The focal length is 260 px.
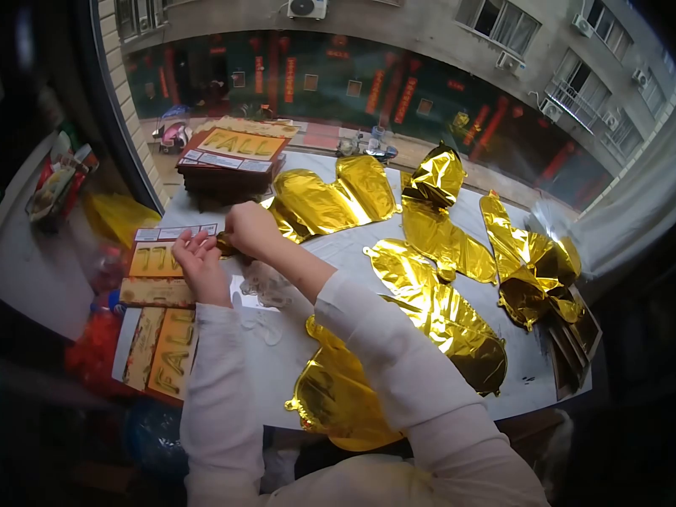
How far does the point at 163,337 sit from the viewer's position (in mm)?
349

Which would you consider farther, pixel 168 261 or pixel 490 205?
pixel 490 205

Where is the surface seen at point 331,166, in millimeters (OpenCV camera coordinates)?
(-16, -213, 610)

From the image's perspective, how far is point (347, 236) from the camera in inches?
20.15

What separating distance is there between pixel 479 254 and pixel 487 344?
8.29 inches

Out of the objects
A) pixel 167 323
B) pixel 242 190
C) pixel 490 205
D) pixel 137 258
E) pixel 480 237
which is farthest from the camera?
pixel 490 205

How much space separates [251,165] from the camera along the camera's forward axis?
432 millimetres

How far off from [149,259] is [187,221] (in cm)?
11.1

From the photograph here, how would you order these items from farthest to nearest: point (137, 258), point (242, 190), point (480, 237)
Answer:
point (480, 237) → point (242, 190) → point (137, 258)

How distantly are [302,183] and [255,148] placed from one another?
0.142m

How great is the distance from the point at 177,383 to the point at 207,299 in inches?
6.67

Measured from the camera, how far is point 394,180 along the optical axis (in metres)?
0.624

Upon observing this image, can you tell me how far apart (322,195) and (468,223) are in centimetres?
36.4

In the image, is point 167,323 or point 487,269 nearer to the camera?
point 167,323

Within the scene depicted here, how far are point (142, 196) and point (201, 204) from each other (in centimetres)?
51.0

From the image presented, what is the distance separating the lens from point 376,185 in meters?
0.591

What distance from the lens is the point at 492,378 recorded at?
1.320 feet

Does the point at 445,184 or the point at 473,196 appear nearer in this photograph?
the point at 445,184

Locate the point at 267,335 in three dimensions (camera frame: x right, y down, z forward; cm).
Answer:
(-11.2, 13.0, 39.1)

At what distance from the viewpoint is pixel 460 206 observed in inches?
24.49

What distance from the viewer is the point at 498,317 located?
47.5cm

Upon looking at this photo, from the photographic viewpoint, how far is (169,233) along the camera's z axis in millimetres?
440

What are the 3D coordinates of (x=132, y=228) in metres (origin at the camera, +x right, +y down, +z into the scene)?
(-0.740, -0.103, 0.722)
